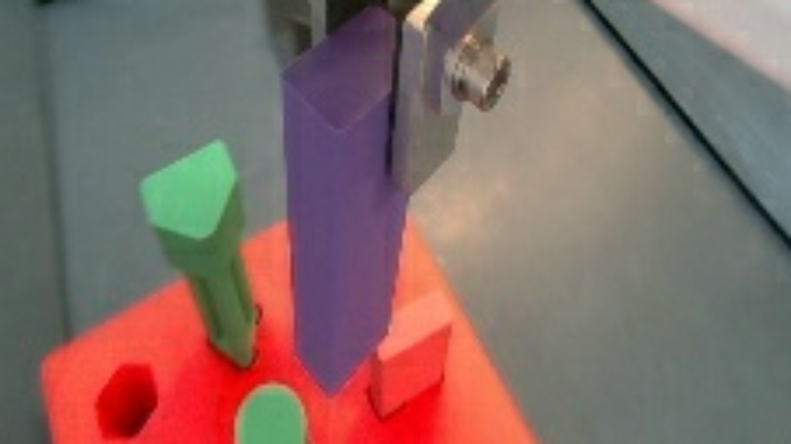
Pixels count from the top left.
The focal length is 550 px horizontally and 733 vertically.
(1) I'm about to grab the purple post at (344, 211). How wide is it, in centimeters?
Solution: The purple post at (344, 211): about 3.4 cm.
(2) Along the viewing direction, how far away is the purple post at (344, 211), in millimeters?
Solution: About 143 mm.
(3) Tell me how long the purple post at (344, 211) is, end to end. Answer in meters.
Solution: It's 0.102 m long.
